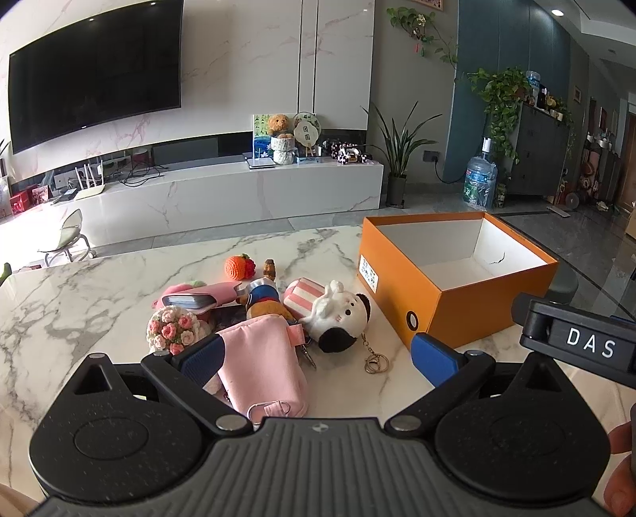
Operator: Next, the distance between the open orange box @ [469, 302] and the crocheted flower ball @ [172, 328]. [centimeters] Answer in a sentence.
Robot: The real-world distance between the open orange box @ [469, 302] and the crocheted flower ball @ [172, 328] is approximately 36.1 centimeters.
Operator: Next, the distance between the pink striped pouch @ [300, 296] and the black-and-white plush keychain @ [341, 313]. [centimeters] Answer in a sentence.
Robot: The real-world distance between the pink striped pouch @ [300, 296] and the black-and-white plush keychain @ [341, 313] is approximately 5.8 centimeters.
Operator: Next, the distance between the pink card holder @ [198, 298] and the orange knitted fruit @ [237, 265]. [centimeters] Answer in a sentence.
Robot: The real-world distance between the pink card holder @ [198, 298] and the orange knitted fruit @ [237, 265] is approximately 16.3 centimeters.
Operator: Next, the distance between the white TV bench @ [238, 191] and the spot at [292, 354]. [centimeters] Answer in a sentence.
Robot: The real-world distance between the white TV bench @ [238, 191] and the spot at [292, 354] is approximately 142.9 centimeters.
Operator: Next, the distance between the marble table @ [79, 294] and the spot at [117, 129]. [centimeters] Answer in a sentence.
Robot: The real-world distance between the marble table @ [79, 294] and the spot at [117, 129] is approximately 144.1 centimeters.
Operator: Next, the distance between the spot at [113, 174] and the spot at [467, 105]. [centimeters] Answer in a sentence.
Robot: The real-world distance between the spot at [113, 174] and the spot at [467, 105] is approximately 268.9 centimeters.
